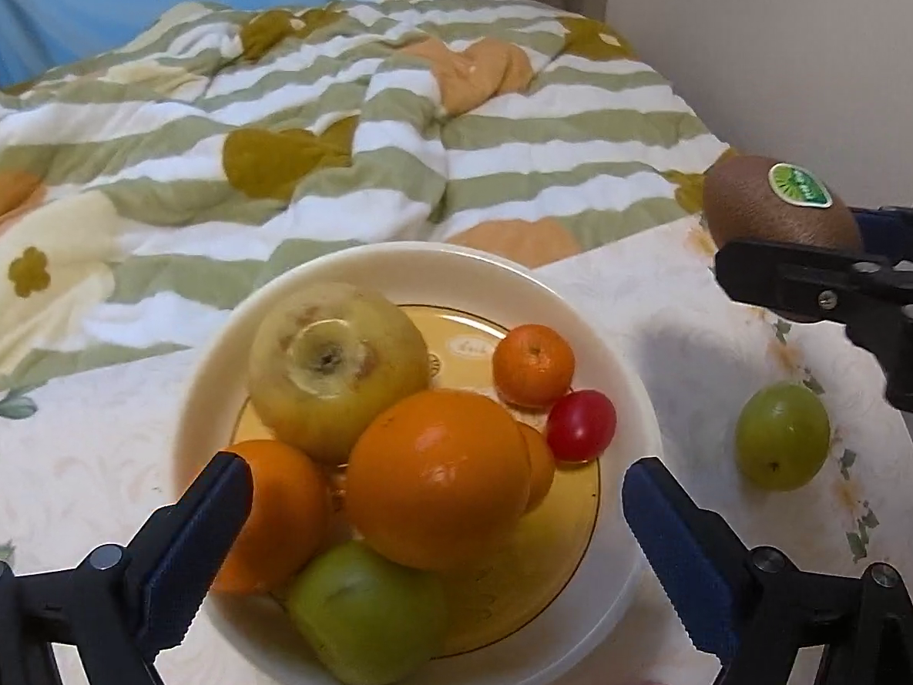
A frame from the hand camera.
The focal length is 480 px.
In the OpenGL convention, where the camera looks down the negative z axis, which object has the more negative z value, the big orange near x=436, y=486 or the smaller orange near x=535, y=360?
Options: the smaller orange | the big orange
the smaller orange
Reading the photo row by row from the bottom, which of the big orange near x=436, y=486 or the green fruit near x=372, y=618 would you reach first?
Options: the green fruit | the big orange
the green fruit
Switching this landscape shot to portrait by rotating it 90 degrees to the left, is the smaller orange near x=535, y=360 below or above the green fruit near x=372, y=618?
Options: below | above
above
